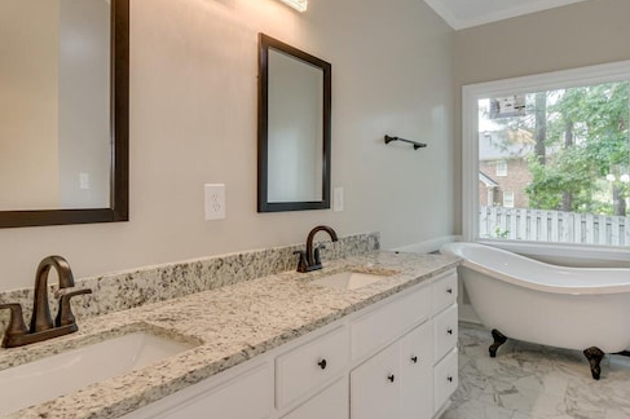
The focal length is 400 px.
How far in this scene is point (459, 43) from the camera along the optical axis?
352cm

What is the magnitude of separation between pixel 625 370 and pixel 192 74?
10.2 feet

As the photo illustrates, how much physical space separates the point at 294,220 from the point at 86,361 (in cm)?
101

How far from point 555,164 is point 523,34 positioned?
3.73 ft

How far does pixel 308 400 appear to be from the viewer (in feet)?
3.77

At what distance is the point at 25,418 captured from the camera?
26.5 inches

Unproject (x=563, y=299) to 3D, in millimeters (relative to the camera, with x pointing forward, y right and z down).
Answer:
(2474, 1584, 571)

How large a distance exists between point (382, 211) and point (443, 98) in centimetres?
145

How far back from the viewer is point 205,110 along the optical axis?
1479mm

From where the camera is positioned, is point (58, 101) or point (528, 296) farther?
point (528, 296)

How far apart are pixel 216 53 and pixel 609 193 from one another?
3032mm

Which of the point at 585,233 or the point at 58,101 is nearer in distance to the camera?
the point at 58,101

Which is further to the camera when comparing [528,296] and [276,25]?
[528,296]

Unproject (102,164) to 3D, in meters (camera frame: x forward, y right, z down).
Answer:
(1.23, -0.61, -0.13)

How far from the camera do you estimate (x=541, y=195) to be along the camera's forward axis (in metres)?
3.24

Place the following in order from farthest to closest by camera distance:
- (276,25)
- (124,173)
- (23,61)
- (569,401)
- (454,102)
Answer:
(454,102) > (569,401) > (276,25) > (124,173) > (23,61)

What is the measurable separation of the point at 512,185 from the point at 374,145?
1664 mm

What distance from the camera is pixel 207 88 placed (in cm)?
148

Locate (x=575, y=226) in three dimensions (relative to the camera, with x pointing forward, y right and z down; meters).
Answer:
(3.09, 2.10, 0.14)

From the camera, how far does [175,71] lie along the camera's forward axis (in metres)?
1.38

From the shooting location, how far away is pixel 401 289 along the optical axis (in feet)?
5.11

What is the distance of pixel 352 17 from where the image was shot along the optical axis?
223 centimetres

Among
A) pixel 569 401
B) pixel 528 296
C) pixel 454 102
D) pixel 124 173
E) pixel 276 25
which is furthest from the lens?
pixel 454 102
